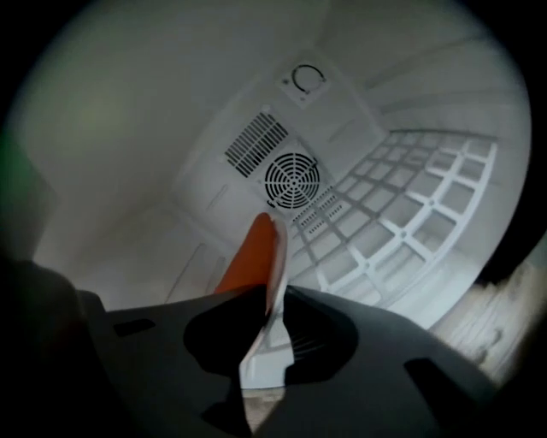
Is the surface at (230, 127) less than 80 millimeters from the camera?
no
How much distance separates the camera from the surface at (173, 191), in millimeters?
Estimated at 200 millimeters.
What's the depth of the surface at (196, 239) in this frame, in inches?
Estimated at 8.6 inches.
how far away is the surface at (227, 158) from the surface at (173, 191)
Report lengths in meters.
approx 0.122 meters
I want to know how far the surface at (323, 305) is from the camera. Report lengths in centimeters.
Approximately 6.0 centimeters.
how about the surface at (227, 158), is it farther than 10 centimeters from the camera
yes
